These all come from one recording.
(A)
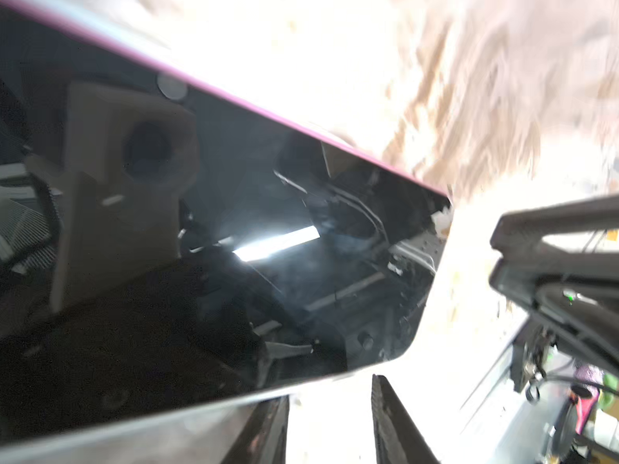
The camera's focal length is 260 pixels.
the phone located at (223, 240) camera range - 6.7 cm
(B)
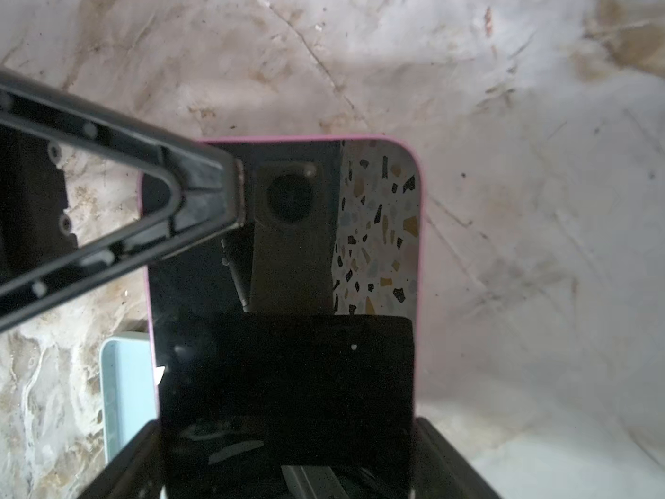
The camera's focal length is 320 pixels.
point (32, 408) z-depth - 18.6 cm
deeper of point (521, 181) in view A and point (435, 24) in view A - point (521, 181) in view A
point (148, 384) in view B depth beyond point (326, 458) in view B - 6.7 cm
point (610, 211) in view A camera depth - 7.5 cm
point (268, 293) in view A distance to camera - 7.6 cm
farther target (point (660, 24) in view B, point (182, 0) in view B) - point (182, 0) in view B
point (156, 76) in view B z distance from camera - 15.2 cm
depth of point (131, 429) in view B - 16.5 cm
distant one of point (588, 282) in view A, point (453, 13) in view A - point (453, 13) in view A
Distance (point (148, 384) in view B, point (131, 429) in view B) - 3.0 cm
